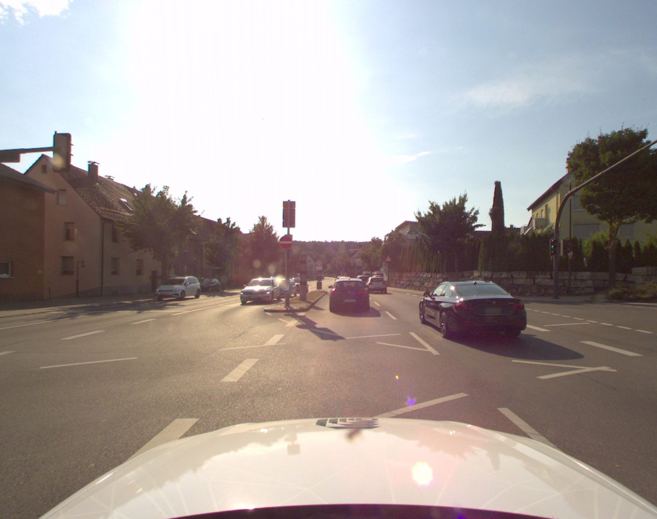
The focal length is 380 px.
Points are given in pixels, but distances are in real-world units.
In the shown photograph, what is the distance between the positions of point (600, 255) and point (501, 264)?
6.02 m

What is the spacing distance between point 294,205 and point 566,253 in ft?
49.4

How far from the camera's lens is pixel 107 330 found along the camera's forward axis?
11.6 meters

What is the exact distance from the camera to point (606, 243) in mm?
24227

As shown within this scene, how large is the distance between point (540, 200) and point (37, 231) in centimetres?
4812

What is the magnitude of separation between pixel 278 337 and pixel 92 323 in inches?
303

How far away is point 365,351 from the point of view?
756 cm

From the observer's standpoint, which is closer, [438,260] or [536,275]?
[536,275]

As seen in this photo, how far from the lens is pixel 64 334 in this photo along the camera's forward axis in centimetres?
1096

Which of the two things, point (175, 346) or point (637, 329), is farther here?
point (637, 329)

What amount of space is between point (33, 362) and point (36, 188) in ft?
70.2

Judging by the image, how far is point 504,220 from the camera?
49.5 metres

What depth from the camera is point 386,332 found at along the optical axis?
10.1 meters

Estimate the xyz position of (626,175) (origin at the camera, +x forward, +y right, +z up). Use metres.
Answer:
(20.70, 16.57, 4.58)

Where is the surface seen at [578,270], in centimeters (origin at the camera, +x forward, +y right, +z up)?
(2299, 1550, -70)

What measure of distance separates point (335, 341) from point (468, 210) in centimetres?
2268

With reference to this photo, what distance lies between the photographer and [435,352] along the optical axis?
736 cm

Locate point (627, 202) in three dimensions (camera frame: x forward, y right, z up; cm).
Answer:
(1995, 1608, 300)

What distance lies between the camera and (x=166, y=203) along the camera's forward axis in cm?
3137

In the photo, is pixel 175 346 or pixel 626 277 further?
pixel 626 277

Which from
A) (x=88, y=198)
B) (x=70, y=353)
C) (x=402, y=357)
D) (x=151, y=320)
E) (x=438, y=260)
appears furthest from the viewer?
(x=438, y=260)

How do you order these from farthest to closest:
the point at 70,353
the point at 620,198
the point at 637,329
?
the point at 620,198
the point at 637,329
the point at 70,353

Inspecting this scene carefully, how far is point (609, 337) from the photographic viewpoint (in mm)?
8526
